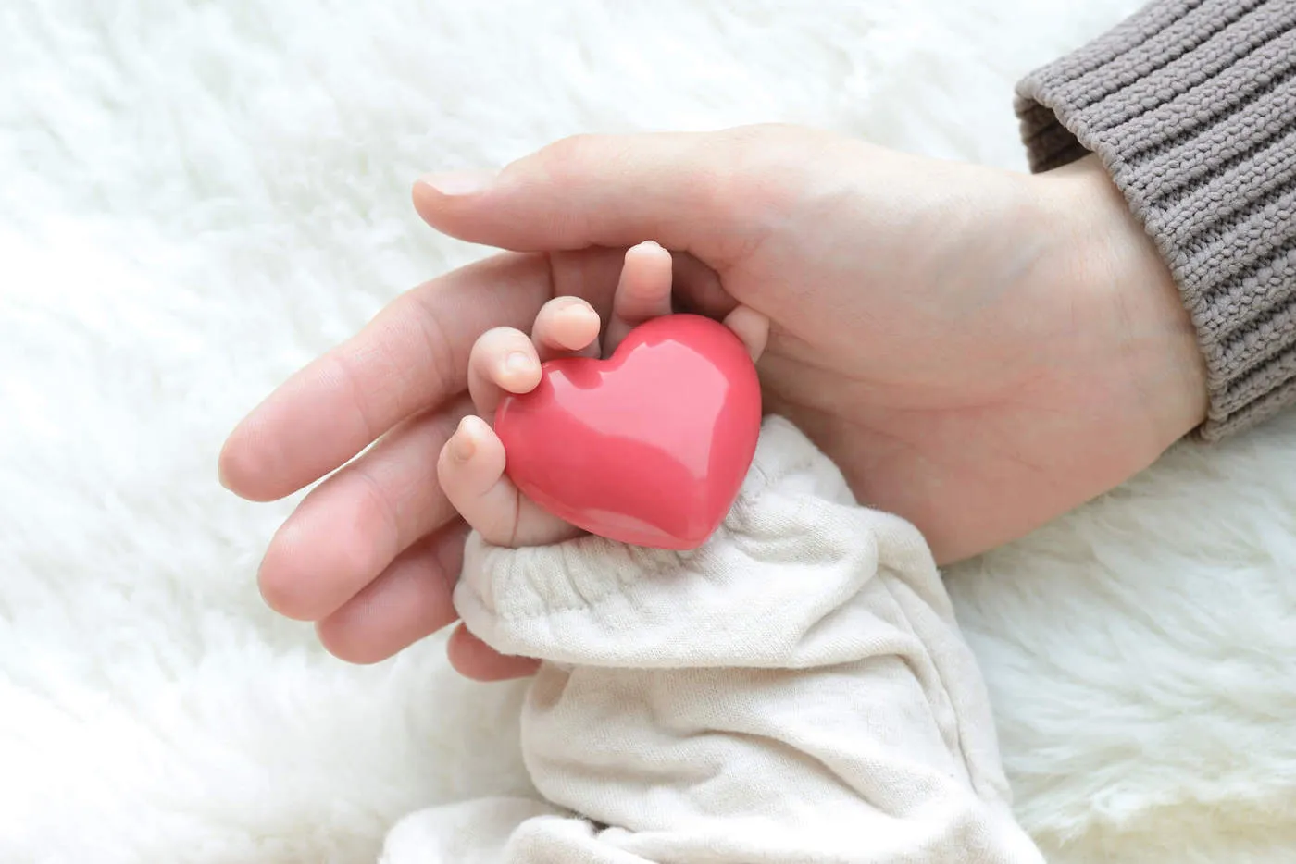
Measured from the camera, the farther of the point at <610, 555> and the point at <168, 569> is the point at <168, 569>.
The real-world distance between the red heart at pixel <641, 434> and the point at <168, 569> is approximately 11.7 centimeters.
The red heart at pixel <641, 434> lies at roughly 31.6 centimeters from the camera.
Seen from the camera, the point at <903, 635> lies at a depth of 33.2 centimeters.
